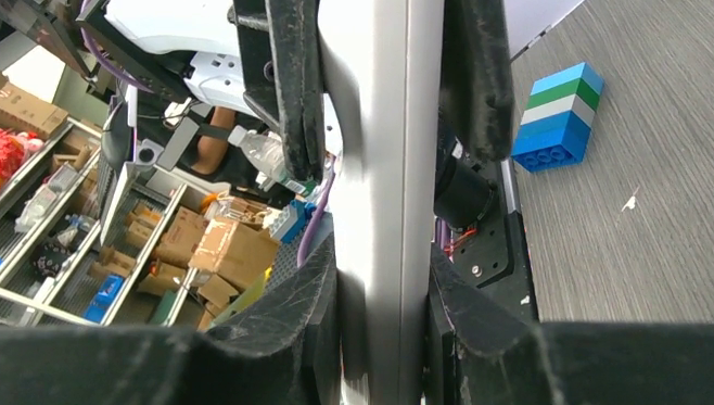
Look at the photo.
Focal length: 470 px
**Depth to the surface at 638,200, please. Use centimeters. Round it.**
Approximately 34 centimeters.

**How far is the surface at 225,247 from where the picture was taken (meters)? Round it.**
Approximately 2.94 meters.

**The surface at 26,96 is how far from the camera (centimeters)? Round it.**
Approximately 331 centimeters.

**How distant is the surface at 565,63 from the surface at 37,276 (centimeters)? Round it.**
Approximately 357 centimeters.

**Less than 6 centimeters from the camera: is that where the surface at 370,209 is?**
No.

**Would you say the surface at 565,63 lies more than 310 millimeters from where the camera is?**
Yes.

